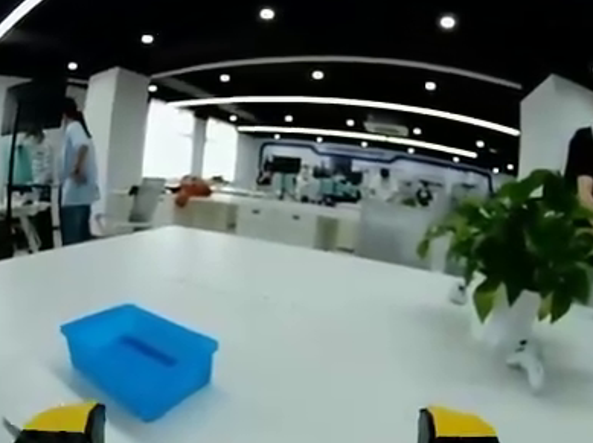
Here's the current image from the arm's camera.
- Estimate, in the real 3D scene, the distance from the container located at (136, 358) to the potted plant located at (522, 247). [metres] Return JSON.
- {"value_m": 0.58}
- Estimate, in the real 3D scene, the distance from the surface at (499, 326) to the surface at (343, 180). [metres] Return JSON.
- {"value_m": 4.98}
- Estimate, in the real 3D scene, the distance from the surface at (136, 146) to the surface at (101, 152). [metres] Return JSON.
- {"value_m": 0.59}
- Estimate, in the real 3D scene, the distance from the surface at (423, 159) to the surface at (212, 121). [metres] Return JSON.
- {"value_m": 3.67}
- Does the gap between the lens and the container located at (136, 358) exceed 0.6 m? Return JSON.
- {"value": false}
